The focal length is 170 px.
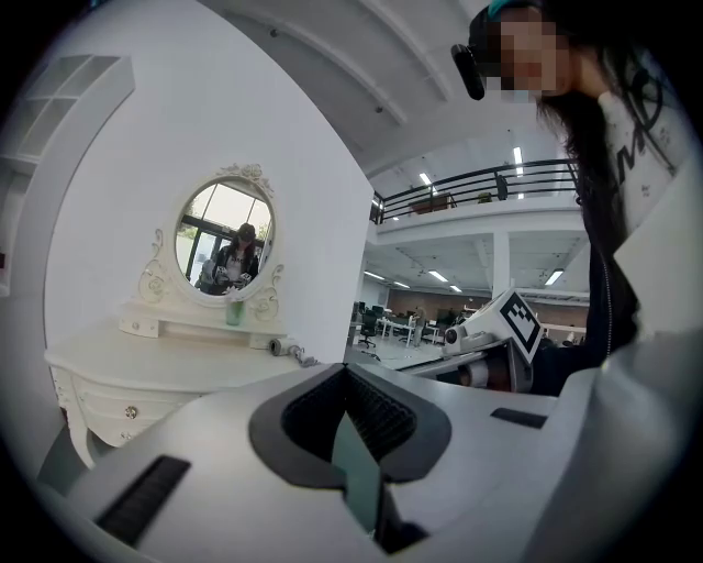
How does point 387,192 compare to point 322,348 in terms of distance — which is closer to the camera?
point 322,348

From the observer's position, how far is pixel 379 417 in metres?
0.07

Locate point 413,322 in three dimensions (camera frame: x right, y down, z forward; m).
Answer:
(2.188, 1.386, 5.261)

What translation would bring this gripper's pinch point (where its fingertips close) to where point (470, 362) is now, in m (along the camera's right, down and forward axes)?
(0.101, 0.019, 0.010)

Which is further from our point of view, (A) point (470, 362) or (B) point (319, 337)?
(B) point (319, 337)

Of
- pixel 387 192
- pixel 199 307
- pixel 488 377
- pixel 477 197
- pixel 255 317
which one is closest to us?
pixel 488 377

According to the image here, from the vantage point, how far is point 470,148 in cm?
287.1

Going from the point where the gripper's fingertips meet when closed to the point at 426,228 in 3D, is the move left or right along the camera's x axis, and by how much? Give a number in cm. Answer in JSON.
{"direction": "right", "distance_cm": 137.1}

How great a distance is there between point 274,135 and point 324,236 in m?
0.67

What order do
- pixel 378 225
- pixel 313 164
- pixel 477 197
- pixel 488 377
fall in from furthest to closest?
pixel 378 225, pixel 477 197, pixel 313 164, pixel 488 377

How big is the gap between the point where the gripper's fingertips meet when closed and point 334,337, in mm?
1050

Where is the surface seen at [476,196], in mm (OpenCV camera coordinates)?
(2254, -1507, 2303)

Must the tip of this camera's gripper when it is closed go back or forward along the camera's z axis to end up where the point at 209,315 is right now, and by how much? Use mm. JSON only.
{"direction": "forward", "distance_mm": 489}

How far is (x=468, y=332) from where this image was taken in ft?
0.50

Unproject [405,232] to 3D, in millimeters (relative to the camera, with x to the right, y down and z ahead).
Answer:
(1102, -942, 3010)

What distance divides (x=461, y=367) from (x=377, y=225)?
3716mm

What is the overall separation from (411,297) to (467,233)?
3.56 metres

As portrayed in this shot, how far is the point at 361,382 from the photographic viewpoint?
0.287 feet

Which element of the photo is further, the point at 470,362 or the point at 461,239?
the point at 461,239

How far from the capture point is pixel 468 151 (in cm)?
295.6

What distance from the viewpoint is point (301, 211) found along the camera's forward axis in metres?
0.87

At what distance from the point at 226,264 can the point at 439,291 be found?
5.75 meters

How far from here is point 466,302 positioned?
4.62 meters

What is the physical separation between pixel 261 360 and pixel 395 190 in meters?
6.00

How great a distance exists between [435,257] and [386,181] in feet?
10.21

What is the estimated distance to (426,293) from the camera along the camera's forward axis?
17.503 ft

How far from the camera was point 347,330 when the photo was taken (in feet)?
3.89
